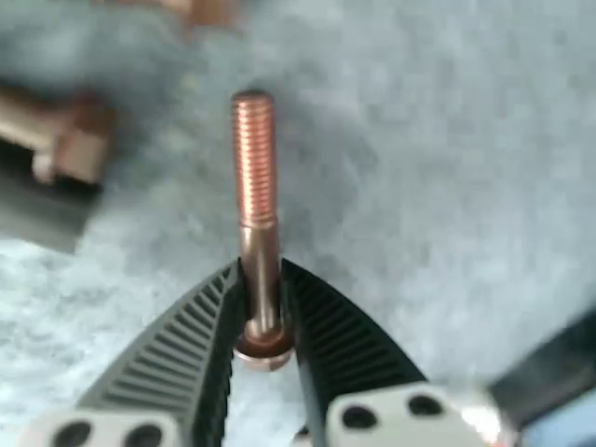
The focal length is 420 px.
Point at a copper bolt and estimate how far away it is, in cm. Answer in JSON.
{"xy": [254, 158], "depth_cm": 10.1}
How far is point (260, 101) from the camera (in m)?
0.097
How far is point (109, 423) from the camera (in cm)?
7.1
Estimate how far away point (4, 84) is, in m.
0.093
